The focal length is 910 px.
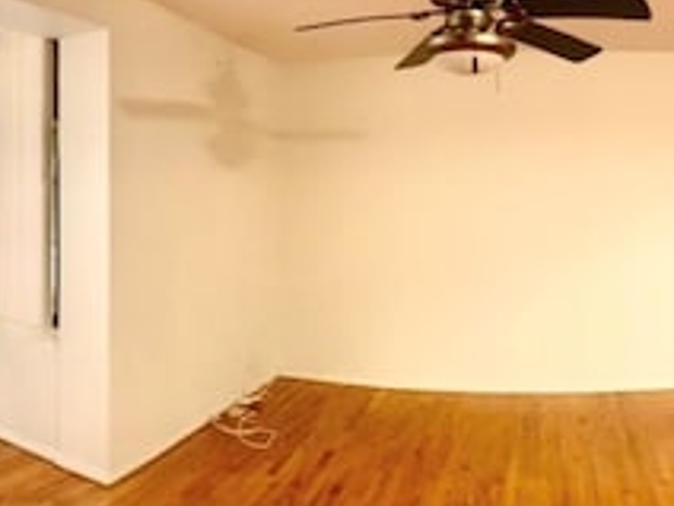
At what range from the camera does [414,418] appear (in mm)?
5602

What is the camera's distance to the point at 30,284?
522cm

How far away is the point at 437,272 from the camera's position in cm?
634

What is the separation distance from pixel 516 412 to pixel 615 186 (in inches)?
67.2

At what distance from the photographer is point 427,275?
6.36m

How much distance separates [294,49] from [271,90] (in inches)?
21.4

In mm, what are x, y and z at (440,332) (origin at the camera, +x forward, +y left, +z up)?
(6350, -747, -560)

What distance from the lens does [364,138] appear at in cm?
651

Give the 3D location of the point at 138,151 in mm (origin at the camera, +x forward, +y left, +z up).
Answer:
(4879, 951, 505)

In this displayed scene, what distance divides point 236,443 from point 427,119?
257cm

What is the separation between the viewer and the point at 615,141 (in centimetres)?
601

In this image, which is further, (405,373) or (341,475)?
(405,373)

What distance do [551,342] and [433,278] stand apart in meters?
0.94

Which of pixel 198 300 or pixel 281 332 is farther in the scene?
pixel 281 332

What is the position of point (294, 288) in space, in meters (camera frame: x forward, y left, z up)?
(6.84, 0.27, -0.26)

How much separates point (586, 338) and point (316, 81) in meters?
2.65

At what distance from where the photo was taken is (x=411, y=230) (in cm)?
640

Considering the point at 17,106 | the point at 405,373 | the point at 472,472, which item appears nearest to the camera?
the point at 472,472

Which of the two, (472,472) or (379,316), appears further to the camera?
(379,316)

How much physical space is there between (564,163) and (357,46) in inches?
62.1

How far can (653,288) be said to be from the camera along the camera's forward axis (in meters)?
6.03

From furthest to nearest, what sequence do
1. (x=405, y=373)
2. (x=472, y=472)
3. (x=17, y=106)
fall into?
(x=405, y=373) → (x=17, y=106) → (x=472, y=472)

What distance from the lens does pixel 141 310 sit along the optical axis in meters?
4.92
